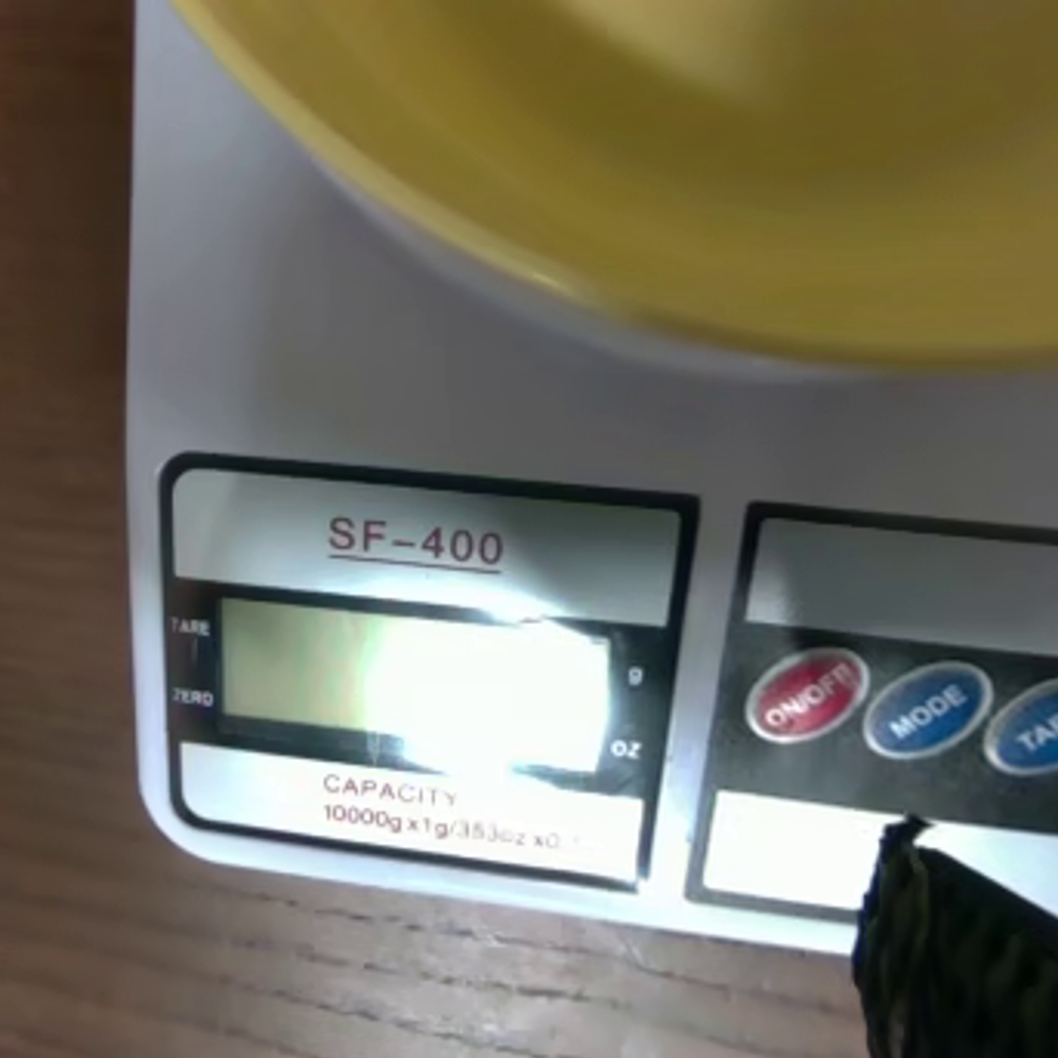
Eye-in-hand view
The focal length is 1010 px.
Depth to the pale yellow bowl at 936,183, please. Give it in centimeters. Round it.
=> Roughly 9cm.
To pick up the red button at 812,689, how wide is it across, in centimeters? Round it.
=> The red button at 812,689: about 1cm.
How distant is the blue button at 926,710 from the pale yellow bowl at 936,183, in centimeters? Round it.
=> 6cm or so.
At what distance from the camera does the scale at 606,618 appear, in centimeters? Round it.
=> It's roughly 13cm from the lens.
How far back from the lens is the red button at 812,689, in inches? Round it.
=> 5in.
